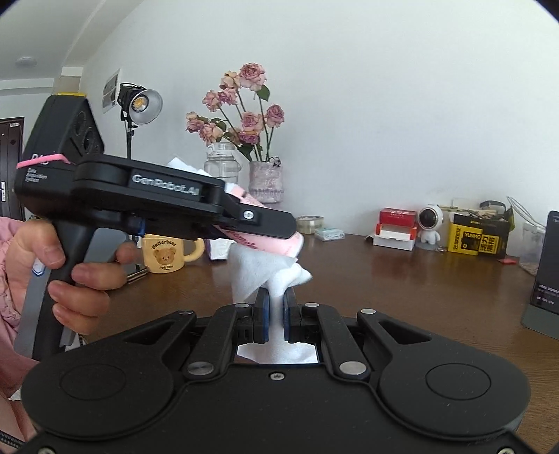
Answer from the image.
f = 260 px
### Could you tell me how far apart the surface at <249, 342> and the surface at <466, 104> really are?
87.0 cm

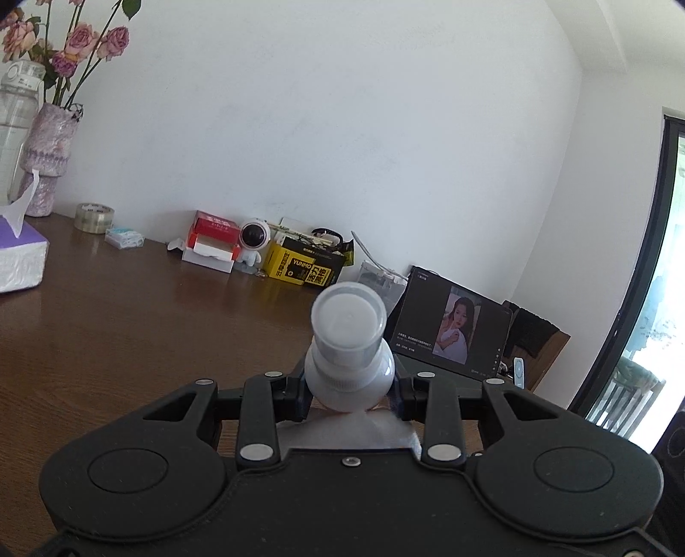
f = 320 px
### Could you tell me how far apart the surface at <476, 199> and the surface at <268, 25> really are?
93.2 cm

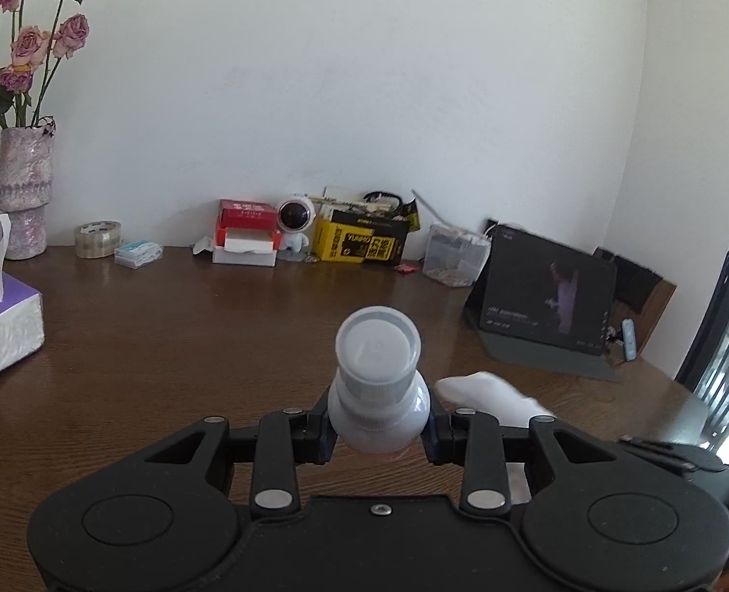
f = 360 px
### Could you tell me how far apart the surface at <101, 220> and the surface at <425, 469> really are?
70.6 cm

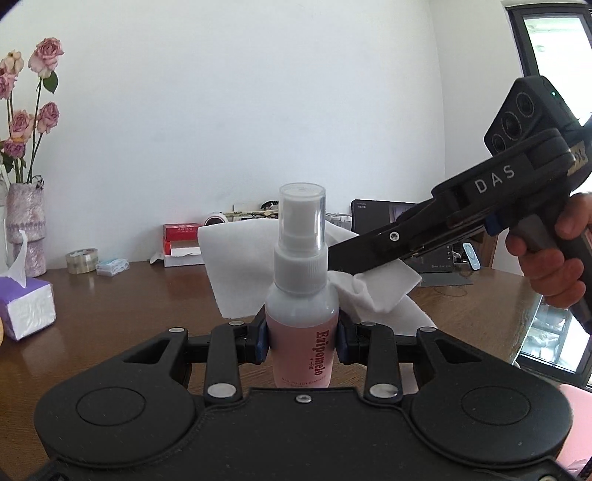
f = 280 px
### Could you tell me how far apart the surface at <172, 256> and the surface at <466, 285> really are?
71.5 cm

